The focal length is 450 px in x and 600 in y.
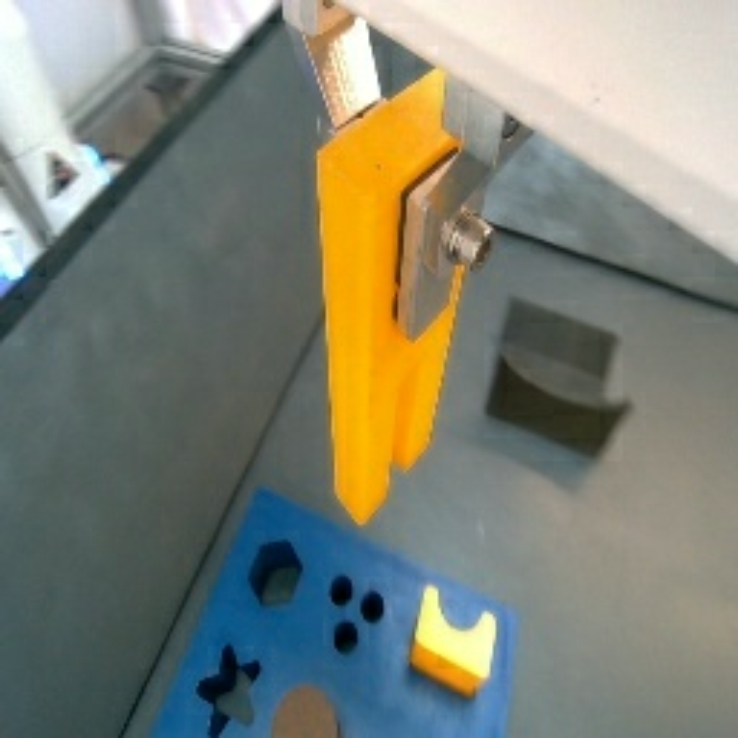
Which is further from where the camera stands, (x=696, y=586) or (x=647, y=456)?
(x=647, y=456)

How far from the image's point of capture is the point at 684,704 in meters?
0.359

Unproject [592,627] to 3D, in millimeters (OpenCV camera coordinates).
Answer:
(201, 165, 387)

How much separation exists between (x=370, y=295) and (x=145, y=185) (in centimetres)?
36.3

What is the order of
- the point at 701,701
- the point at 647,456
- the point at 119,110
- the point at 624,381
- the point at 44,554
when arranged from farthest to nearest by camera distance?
the point at 119,110
the point at 624,381
the point at 647,456
the point at 701,701
the point at 44,554

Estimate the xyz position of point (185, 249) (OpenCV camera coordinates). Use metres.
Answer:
(-0.169, -0.089, 0.435)

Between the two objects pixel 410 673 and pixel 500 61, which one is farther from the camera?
pixel 410 673

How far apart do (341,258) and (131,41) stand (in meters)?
1.011

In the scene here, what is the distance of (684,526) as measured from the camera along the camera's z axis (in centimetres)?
42.6

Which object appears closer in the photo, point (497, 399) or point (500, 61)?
point (500, 61)

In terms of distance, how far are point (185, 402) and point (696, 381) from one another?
21.46 inches

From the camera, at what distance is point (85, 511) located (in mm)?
349

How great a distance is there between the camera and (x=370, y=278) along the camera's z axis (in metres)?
0.130

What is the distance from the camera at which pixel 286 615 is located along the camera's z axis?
347 millimetres

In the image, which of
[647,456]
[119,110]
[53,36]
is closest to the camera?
[647,456]

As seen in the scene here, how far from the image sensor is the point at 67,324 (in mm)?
356

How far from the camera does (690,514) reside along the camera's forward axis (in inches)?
16.99

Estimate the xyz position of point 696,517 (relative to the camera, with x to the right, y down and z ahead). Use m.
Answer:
(0.323, 0.105, 0.430)

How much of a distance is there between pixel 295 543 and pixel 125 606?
5.58 inches

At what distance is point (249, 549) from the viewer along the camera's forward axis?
371 mm

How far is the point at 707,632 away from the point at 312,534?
343mm

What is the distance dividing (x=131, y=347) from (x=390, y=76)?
1.504 ft

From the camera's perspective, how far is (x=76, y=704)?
332 mm
